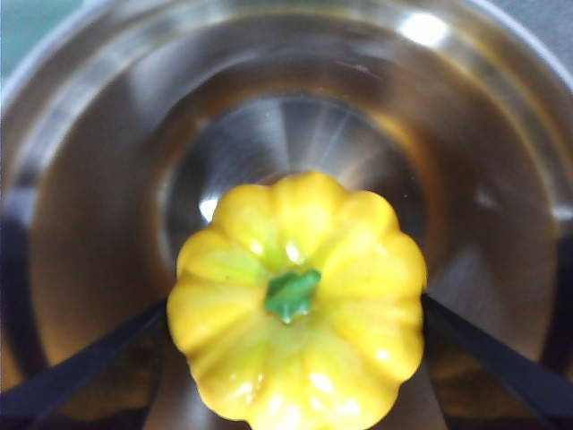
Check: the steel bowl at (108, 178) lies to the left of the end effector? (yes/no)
yes
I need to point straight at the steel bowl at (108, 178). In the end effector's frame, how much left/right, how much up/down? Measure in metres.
0.065 metres left, 0.032 metres up
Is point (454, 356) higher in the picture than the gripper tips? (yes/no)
no
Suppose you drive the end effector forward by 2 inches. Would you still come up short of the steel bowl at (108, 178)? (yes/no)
no
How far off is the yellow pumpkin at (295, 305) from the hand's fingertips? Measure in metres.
0.025 metres
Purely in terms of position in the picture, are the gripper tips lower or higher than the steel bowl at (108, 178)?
lower
